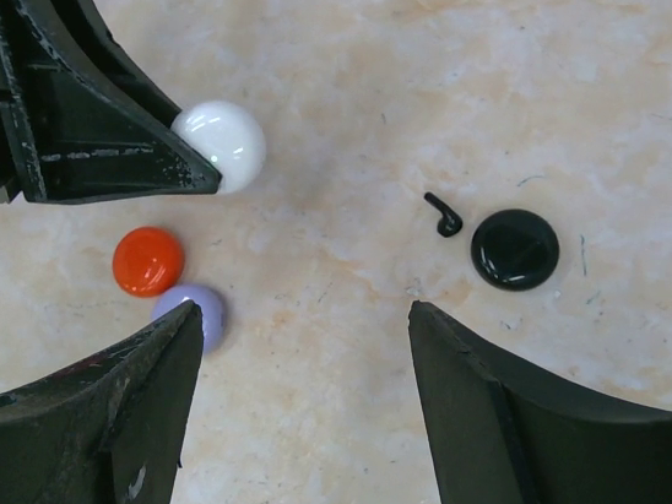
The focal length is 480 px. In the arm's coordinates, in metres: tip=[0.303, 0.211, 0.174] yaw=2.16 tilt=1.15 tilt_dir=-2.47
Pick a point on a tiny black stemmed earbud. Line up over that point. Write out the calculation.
Tiny black stemmed earbud: pixel (444, 216)
Where the gripper would land: (362, 344)
Gap right in the image ≈ 0.054 m
Gap up in the image ≈ 0.075 m
Image right, in the arm's axes = (cos(yaw), sin(yaw)) = (cos(2.16), sin(2.16)) = (-0.556, 0.831)
Image up, in the arm's axes = (-sin(yaw), cos(yaw)) = (-0.831, -0.556)
Move = gap right × image right + gap up × image up = 0.054 × (-0.556, 0.831) + 0.075 × (-0.831, -0.556) = (-0.092, 0.003) m
New position = tip + move = (0.303, 0.211) + (-0.092, 0.003) = (0.211, 0.214) m
Length of the move = √((-0.092)² + 0.003²) = 0.092 m
Lined up before moving (within 0.02 m)? 0.092 ≥ 0.02, so no
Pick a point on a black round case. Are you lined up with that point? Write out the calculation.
Black round case: pixel (515, 249)
Where the gripper would land: (362, 344)
Gap right in the image ≈ 0.092 m
Gap up in the image ≈ 0.051 m
Image right, in the arm's axes = (cos(yaw), sin(yaw)) = (cos(2.16), sin(2.16)) = (-0.556, 0.831)
Image up, in the arm's axes = (-sin(yaw), cos(yaw)) = (-0.831, -0.556)
Move = gap right × image right + gap up × image up = 0.092 × (-0.556, 0.831) + 0.051 × (-0.831, -0.556) = (-0.094, 0.048) m
New position = tip + move = (0.303, 0.211) + (-0.094, 0.048) = (0.209, 0.259) m
Length of the move = √((-0.094)² + 0.048²) = 0.106 m
Lined up (within 0.02 m)? 0.106 ≥ 0.02, so no
